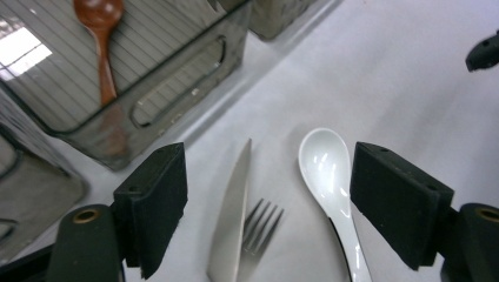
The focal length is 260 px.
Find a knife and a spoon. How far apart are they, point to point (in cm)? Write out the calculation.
Knife: at (227, 235), depth ≈ 17.3 cm
Spoon: at (323, 155), depth ≈ 21.3 cm
Gap across the image ≈ 9.2 cm
Depth gap = 21.3 - 17.3 = 4.0 cm
Total distance = sqrt(gap across the image^2 + depth gap^2) = sqrt(9.2^2 + 4.0^2) = 10.0 cm
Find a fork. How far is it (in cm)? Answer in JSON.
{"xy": [260, 226], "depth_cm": 19.1}
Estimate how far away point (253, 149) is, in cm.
21.3
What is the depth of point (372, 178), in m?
0.088
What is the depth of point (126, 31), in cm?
23.8
